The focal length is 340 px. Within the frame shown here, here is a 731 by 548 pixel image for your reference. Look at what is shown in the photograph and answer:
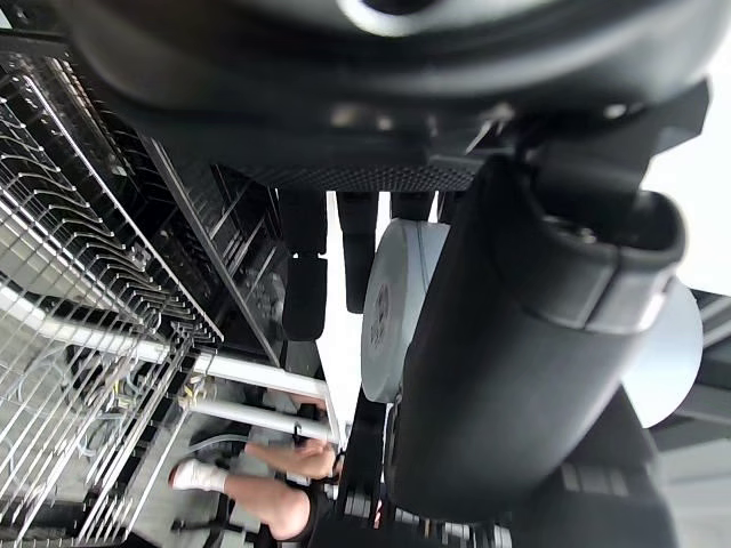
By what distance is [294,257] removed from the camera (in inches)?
5.93

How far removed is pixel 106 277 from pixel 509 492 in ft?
1.91

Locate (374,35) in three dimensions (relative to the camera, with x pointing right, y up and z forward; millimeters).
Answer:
(-1, 28, 38)

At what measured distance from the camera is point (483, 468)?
2.45 inches

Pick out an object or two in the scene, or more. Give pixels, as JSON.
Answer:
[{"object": "cup", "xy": [394, 309]}]

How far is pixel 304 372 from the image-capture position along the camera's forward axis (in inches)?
26.97

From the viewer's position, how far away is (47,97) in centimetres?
26.7

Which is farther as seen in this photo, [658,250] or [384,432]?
[384,432]

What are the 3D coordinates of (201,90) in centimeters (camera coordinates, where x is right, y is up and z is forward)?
(-2.3, 2.5, 4.3)

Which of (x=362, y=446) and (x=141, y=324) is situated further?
(x=141, y=324)

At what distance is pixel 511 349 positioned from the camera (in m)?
0.05

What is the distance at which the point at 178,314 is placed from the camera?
563mm

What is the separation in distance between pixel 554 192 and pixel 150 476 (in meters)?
0.67

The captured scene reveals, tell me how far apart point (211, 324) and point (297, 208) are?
1.722ft

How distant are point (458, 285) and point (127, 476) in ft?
2.14

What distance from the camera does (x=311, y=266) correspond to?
0.15m

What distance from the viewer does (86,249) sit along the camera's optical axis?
0.42 metres

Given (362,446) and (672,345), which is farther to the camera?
(362,446)
